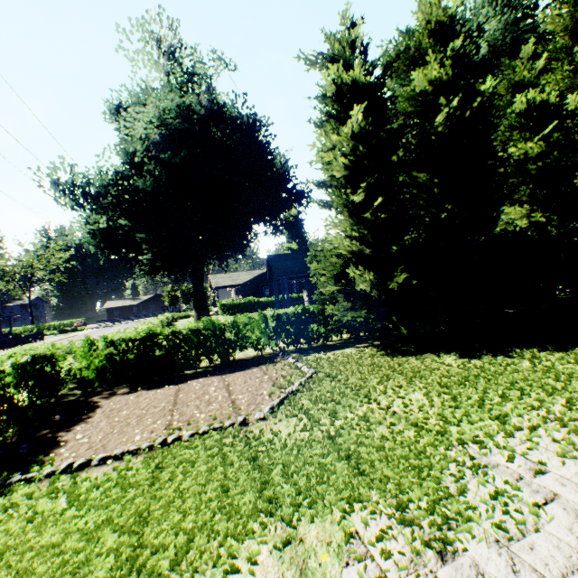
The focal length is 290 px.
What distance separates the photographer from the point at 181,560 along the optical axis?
2898 mm

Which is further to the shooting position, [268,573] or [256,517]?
[256,517]

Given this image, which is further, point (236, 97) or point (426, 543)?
point (236, 97)

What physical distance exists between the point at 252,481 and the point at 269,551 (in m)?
1.05

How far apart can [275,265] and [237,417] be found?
1719cm

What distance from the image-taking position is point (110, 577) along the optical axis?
2.80 m

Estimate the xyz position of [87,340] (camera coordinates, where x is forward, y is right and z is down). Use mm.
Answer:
(9836, -6870, 1767)

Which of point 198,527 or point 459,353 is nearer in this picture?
point 198,527

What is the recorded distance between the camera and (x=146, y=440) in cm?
571

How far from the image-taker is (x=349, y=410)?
5719mm

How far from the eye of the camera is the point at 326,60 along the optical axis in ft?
35.7

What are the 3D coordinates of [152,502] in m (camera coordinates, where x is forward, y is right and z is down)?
(3.73, -1.77, 2.76)

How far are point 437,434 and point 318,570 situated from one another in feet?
9.12

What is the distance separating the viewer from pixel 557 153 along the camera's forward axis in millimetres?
13398

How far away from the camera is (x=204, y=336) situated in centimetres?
1096

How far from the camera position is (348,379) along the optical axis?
7.50 metres

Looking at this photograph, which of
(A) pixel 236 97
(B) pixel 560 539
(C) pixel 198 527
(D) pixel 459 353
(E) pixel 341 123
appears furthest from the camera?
(A) pixel 236 97

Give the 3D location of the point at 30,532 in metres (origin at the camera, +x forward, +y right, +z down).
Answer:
(3.53, -3.16, 2.97)

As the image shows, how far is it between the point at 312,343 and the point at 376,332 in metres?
2.89

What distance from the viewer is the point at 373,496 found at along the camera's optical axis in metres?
3.44

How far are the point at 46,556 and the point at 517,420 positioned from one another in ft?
21.2

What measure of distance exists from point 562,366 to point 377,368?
13.4 feet

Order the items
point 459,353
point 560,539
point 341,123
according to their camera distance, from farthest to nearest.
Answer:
point 341,123 → point 459,353 → point 560,539
